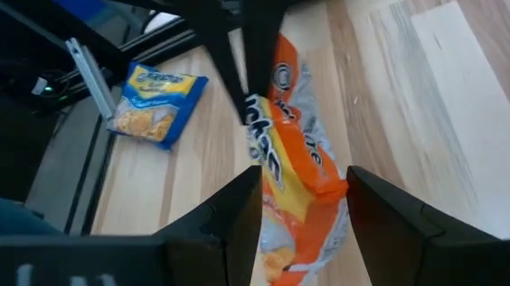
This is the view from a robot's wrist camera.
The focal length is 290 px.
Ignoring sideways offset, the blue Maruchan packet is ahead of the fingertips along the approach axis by 29.6 centimetres.
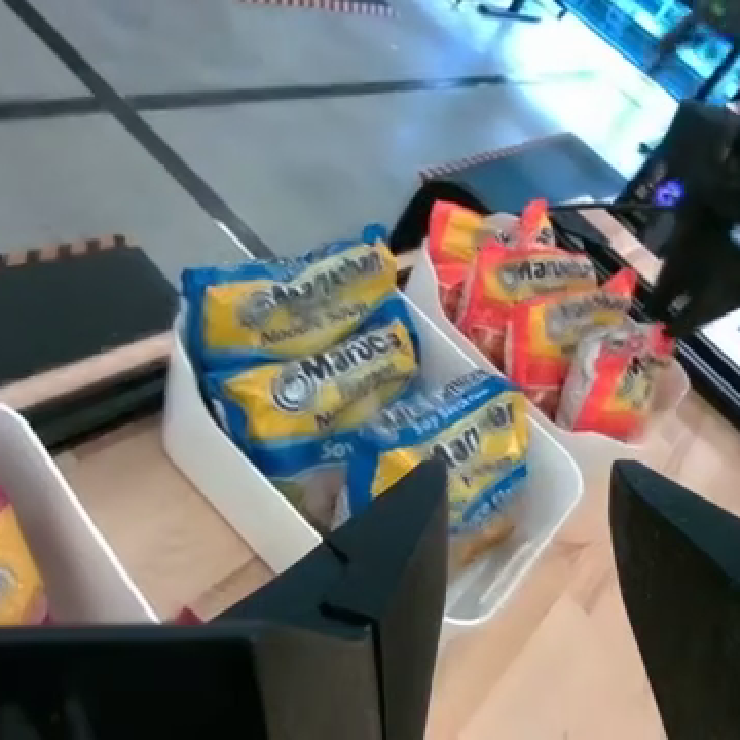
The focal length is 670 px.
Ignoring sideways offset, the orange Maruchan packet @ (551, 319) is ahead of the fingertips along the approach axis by 32.4 centimetres.
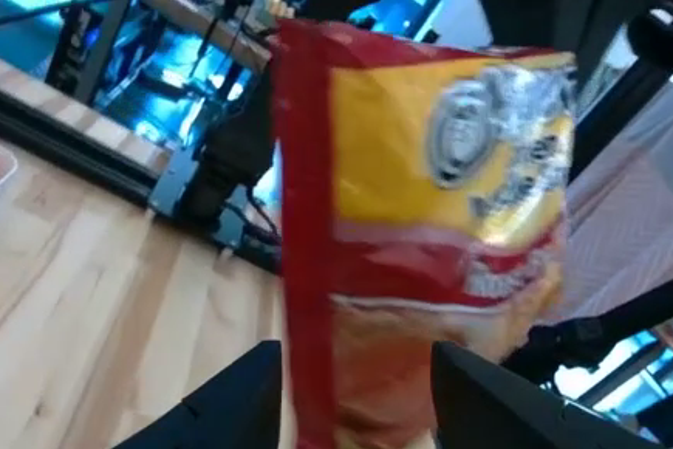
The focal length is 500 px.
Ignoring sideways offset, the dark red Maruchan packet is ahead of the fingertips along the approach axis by 2.2 centimetres.
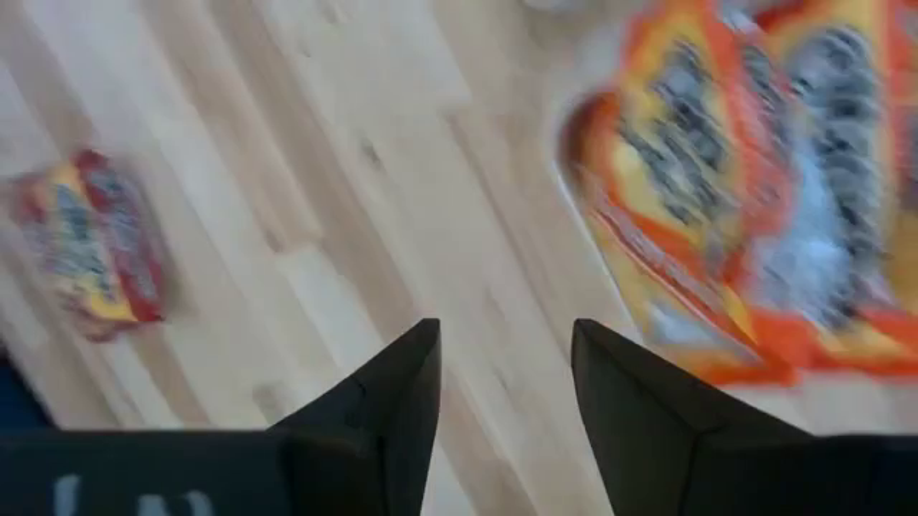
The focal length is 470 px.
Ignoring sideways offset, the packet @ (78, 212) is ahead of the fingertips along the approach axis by 20.6 centimetres.
